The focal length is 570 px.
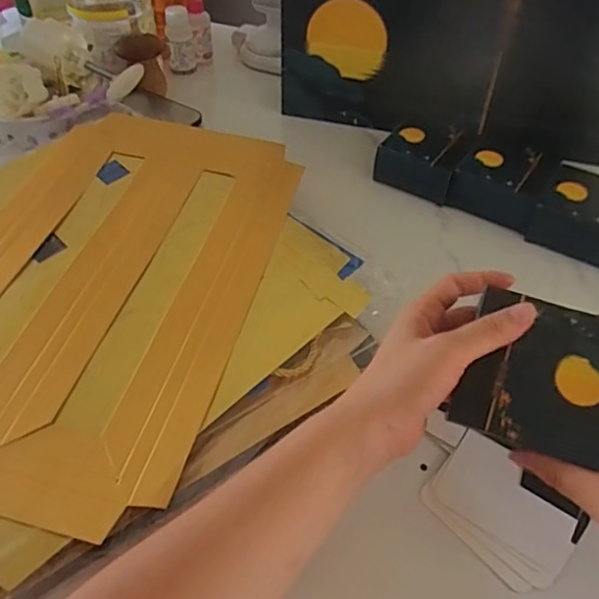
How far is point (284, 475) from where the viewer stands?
0.32 metres

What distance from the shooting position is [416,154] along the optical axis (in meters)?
0.58

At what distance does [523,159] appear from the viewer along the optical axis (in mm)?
573

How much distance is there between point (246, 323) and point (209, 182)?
17.0cm

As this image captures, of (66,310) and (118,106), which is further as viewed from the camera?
(118,106)

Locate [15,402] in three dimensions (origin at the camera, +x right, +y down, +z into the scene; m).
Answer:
(-0.199, 0.072, 0.399)

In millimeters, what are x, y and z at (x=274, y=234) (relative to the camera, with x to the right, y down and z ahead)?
(-22, -58, 507)

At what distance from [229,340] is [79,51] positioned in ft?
1.46

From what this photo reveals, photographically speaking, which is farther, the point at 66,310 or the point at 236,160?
the point at 236,160

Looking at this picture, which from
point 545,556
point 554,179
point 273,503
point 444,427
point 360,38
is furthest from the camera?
point 360,38

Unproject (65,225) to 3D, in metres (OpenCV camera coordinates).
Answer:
(-0.212, -0.067, 0.507)

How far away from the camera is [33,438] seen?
0.39m

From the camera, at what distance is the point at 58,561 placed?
34.7 cm

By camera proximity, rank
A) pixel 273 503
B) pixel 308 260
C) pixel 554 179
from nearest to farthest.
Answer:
pixel 273 503 → pixel 308 260 → pixel 554 179

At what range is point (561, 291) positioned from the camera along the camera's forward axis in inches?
20.24

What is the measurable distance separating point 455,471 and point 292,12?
1.624 ft

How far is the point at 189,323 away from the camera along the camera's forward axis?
44.4cm

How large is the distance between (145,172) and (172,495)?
12.65 inches

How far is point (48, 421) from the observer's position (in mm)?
392

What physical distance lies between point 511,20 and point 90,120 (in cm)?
45.4

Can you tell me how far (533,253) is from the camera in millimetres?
547

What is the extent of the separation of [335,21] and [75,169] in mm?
320

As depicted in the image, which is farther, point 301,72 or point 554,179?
point 301,72
